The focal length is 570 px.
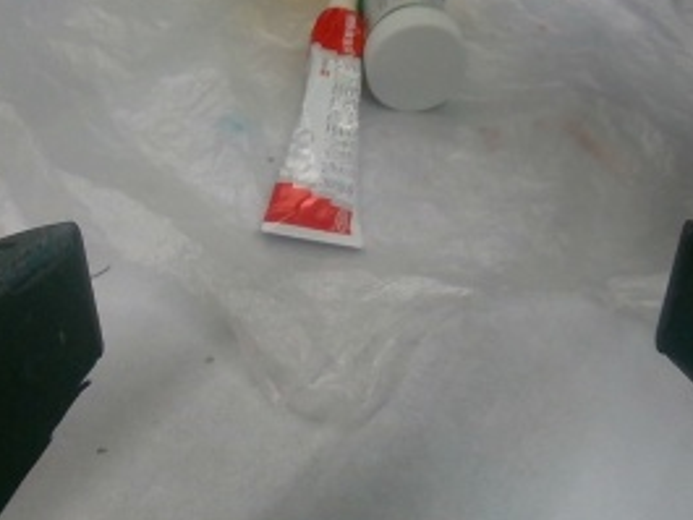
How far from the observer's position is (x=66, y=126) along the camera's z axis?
0.657 feet

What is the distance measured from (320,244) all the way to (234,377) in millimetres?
55

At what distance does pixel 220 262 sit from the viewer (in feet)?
0.59

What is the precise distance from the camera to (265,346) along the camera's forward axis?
0.546 ft

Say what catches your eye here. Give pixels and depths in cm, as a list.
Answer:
- tube (320, 134): 20.8 cm
- jar (411, 43): 21.9 cm

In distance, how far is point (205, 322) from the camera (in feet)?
0.55

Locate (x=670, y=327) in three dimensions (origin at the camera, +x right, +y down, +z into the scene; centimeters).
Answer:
(4.6, 1.0, 8.0)

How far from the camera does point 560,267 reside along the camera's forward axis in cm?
20.3

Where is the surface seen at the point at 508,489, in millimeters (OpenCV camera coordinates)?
(44, 63, 153)

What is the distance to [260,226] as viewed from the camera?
19.1 cm

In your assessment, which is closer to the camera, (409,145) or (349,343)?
(349,343)

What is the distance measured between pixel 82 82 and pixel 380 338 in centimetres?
14.7

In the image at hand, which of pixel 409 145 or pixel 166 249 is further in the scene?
pixel 409 145

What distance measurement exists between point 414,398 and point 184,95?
0.472ft

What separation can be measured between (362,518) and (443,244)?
0.317 ft

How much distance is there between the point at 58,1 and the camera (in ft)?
0.78

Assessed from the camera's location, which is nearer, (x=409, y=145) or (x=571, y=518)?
(x=571, y=518)

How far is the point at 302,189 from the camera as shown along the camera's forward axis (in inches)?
7.65
